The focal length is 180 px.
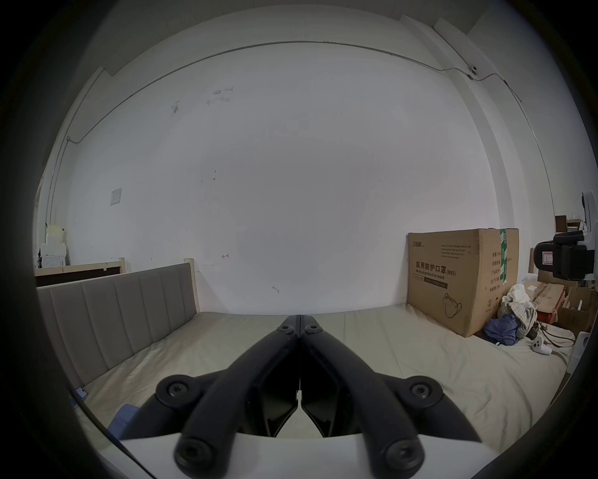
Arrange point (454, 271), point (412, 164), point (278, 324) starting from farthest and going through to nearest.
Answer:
1. point (412, 164)
2. point (278, 324)
3. point (454, 271)

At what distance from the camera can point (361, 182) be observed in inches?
44.00

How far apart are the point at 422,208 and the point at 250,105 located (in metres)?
1.581

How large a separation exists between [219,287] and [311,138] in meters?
1.233

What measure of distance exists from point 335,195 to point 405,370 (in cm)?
102.3

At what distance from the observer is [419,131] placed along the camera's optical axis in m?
1.103

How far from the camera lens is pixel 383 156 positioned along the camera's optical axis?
1114 millimetres

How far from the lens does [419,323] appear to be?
745 millimetres

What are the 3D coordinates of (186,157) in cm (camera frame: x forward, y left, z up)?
(112.7, 90.5, 66.3)

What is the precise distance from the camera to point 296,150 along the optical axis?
1.125 metres

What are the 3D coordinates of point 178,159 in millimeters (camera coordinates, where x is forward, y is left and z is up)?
(1127, 988, 662)

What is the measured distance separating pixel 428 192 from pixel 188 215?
5.986 ft

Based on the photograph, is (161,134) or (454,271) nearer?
(454,271)

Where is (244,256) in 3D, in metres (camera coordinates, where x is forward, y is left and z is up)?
(1.123, 0.358, -0.108)

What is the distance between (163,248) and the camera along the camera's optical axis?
3.676 ft

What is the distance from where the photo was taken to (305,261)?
44.06 inches

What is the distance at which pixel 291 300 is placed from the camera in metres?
1.115

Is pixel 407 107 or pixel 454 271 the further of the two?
pixel 407 107

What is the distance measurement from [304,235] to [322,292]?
0.387 m

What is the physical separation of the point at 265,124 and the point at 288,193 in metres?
0.593

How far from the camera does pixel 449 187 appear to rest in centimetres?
109.6

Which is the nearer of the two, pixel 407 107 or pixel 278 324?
pixel 278 324

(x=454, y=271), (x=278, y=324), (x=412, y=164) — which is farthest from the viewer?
(x=412, y=164)
